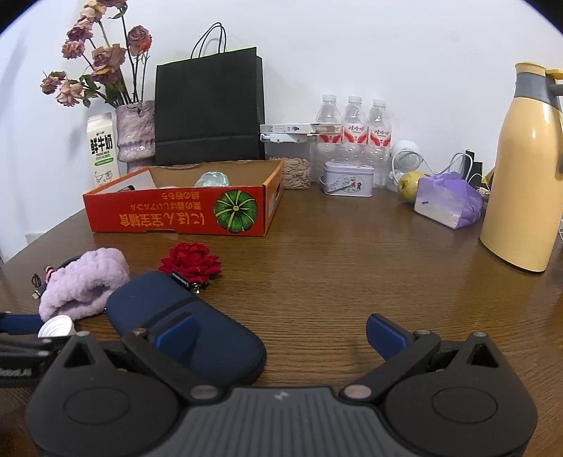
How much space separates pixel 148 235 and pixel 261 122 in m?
0.35

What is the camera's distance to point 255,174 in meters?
0.52

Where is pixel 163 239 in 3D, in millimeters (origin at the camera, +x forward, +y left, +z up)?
(346, 171, 20)

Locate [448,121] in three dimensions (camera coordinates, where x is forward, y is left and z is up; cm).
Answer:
(53.3, -44.4, 35.4)

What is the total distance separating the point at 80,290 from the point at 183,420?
199 mm

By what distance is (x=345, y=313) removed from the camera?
215 millimetres

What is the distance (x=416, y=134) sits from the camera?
56.7 centimetres

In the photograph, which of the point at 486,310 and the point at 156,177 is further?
the point at 156,177

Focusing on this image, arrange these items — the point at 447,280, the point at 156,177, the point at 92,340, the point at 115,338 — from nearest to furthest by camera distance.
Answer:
1. the point at 92,340
2. the point at 115,338
3. the point at 447,280
4. the point at 156,177

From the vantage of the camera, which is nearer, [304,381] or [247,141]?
[304,381]

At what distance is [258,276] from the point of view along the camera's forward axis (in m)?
0.27

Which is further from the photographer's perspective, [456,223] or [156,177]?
[156,177]

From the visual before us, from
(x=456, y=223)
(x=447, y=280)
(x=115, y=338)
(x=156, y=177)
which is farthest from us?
(x=156, y=177)

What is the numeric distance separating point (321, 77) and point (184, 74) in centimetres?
32.4

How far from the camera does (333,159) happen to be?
1.895 feet

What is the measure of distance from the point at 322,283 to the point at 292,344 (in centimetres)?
8.5

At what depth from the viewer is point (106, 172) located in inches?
20.46

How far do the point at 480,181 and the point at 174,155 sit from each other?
787 mm

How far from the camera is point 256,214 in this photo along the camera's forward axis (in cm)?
33.0

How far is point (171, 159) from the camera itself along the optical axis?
540 millimetres

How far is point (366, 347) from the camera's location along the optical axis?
18.0 cm

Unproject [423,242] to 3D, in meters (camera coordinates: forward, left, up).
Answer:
(0.335, -0.202, 0.015)

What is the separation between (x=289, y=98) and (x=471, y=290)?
22.40 inches
